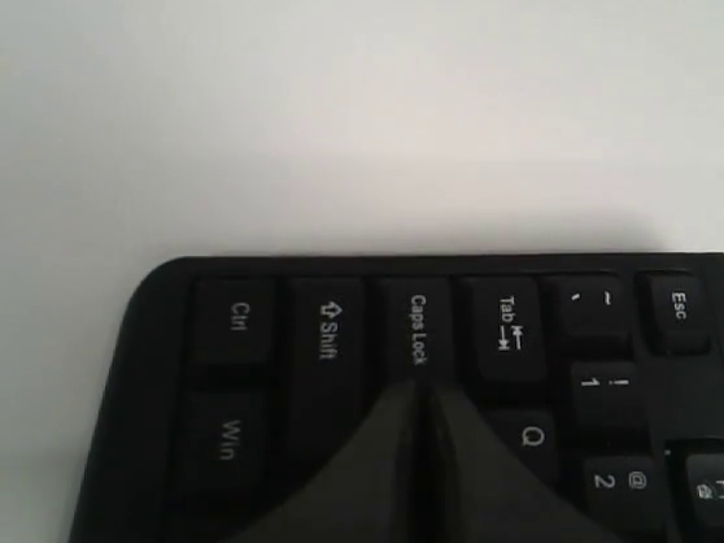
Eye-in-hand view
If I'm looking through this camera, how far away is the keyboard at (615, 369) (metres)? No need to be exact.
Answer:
0.13 metres
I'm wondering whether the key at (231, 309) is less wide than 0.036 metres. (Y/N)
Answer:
Y
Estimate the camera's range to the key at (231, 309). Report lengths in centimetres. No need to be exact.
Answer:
13 centimetres
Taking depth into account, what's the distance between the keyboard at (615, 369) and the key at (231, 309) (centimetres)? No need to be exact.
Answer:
8 centimetres
